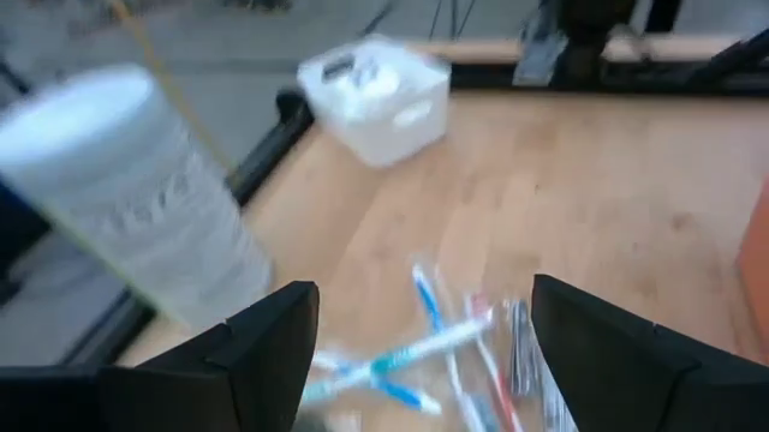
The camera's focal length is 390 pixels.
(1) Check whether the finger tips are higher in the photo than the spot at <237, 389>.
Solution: yes
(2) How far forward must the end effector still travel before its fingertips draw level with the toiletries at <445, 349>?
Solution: approx. 14.6 centimetres
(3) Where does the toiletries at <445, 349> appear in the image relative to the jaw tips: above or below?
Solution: below
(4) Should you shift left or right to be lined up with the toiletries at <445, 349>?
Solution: right
